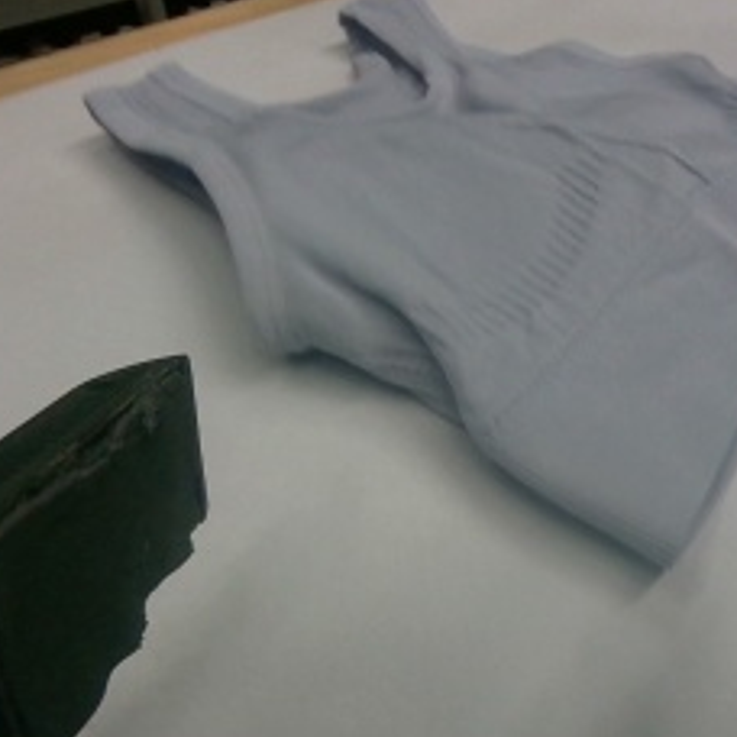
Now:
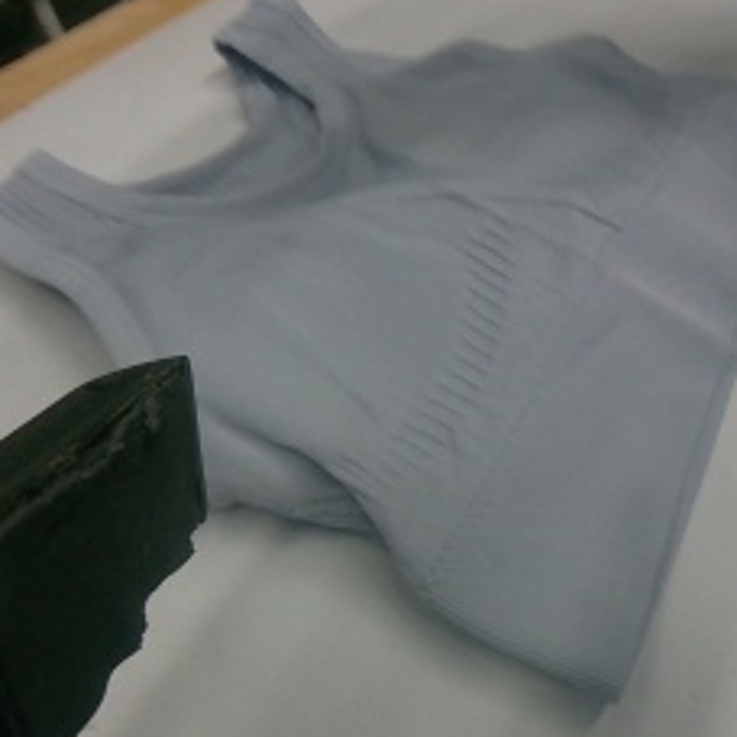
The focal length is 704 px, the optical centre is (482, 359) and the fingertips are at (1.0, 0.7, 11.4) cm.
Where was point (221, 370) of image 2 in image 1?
[322, 228]
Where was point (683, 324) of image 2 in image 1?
out of view
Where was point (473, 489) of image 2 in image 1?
[544, 363]
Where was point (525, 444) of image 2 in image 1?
[597, 340]
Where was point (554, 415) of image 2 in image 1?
[628, 324]
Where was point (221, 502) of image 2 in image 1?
[298, 346]
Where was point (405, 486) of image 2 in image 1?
[479, 345]
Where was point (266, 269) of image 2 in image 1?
[370, 162]
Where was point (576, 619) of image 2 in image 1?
[633, 490]
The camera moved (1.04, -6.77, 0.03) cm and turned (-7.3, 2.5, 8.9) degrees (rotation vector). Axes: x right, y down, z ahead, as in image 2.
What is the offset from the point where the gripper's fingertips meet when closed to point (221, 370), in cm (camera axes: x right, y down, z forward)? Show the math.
In image 1: (322, 228)
Lens distortion: small
With the camera's turn undone = (322, 228) rotated by (7.3, -2.5, -8.9) degrees = (258, 161)
Parallax in y = 161 - 370 = -209 px
Pixels from centre = 161 - 359 = -198 px
Depth = (focal length · move down - pixels from centre · move ahead) / parallax = (704 · (-6.77) - (-198) · 0.03) / (-209) = (-4766.08 - (-5.94)) / (-209) = -4760.14 / (-209) = 22.8 cm
Right of the camera = (x - centre x) · depth / focal length = (221 - 482) · 22.8 / 704 = -8.5 cm
Down from the camera = (y - centre y) · depth / focal length = (370 - 359) · 22.8 / 704 = 0.4 cm
Offset = (right, down, depth) - fingertips = (-8.5, 0.4, 22.8) - (1.0, 0.7, 11.4) = (-9.5, -0.3, 11.4) cm
Between the fingers? no
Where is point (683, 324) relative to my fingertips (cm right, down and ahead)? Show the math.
In image 1: out of view, so can't triangulate
Estimated depth ≈ 26.7 cm
Right of the camera = (x - centre x) · depth / focal length = (683 - 482) · 26.7 / 704 = 7.6 cm
Down from the camera = (y - centre y) · depth / focal length = (324 - 359) · 26.7 / 704 = -1.3 cm
Offset = (right, down, depth) - fingertips = (7.6, -1.3, 26.7) - (1.0, 0.7, 11.4) = (6.6, -2.0, 15.3) cm
Between the fingers? no
